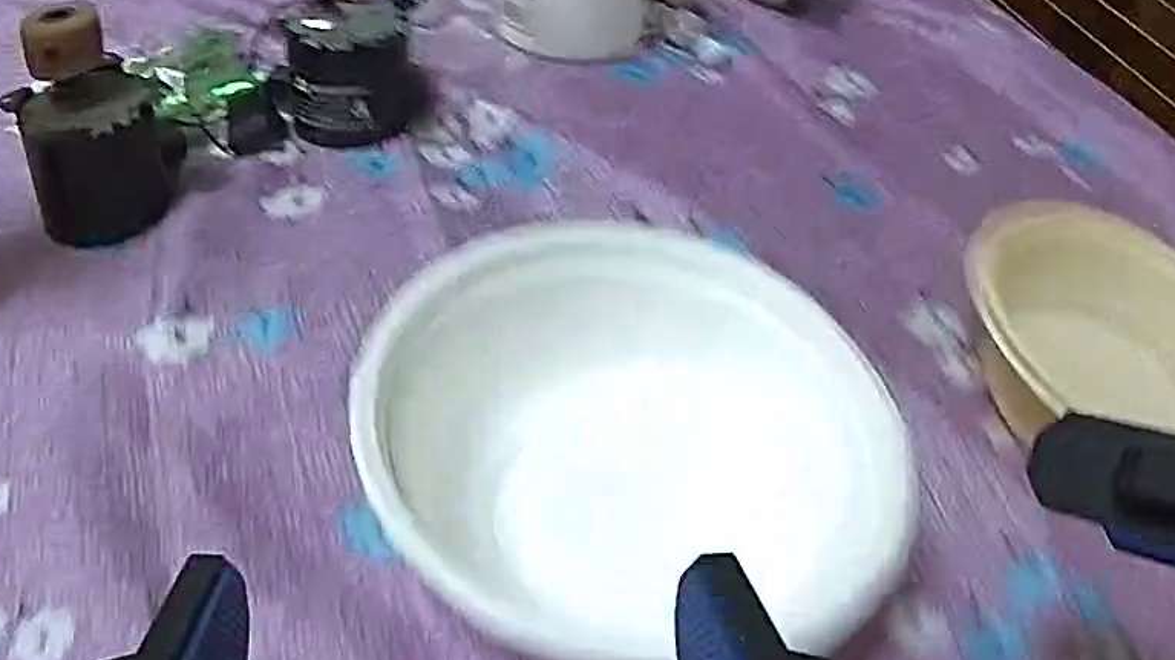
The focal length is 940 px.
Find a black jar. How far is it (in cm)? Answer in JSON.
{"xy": [346, 63], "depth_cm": 40.5}
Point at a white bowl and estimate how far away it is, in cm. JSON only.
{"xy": [630, 454], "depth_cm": 28.8}
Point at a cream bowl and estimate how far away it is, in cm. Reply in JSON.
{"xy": [1120, 339], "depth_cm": 34.1}
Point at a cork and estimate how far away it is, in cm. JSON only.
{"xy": [62, 42], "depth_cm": 33.2}
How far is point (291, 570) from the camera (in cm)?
26.1
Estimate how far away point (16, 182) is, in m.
0.402
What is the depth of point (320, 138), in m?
0.427
